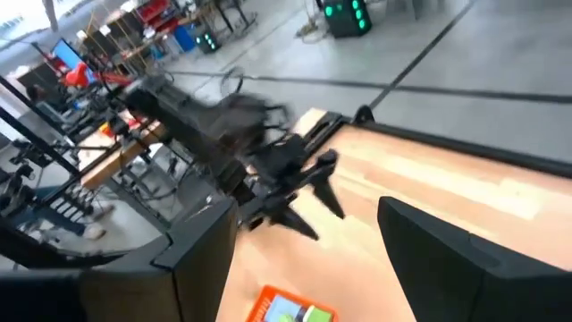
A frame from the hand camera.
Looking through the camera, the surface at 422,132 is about 27.2 in away.
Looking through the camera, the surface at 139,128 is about 72.3 in away.
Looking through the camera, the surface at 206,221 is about 3.2 in away.
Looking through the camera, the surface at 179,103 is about 20.6 in away.
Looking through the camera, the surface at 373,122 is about 31.5 in away.
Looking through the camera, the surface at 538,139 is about 59.3 in away.
